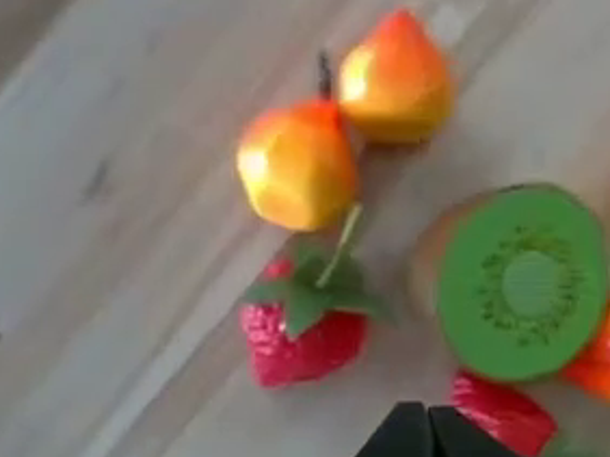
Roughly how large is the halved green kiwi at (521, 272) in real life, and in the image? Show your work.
Actual size ≈ 4.6 cm
Edge pixels: (521, 187), (521, 380)
Size in the image = 380 - 187 = 193 px
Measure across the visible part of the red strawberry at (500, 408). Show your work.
Actual size ≈ 2.8 cm
Edge pixels: (457, 377), (546, 442)
Size in the image = √((546 - 457)² + (442 - 377)²) = 110 px
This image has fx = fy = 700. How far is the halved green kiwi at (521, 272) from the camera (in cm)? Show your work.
Depth = focal length × actual size / size in the image = 700 × 4.6 / 193 = 16.7 cm
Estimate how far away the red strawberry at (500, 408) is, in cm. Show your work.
Depth = focal length × actual size / size in the image = 700 × 2.8 / 110 = 17.8 cm
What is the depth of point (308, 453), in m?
0.200
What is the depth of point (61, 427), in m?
0.197
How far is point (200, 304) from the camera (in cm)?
19.7
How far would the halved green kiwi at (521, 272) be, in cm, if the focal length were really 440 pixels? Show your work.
Depth = focal length × actual size / size in the image = 440 × 4.6 / 193 = 10.5 cm
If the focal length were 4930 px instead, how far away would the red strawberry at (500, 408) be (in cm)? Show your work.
Depth = focal length × actual size / size in the image = 4930 × 2.8 / 110 = 125.5 cm
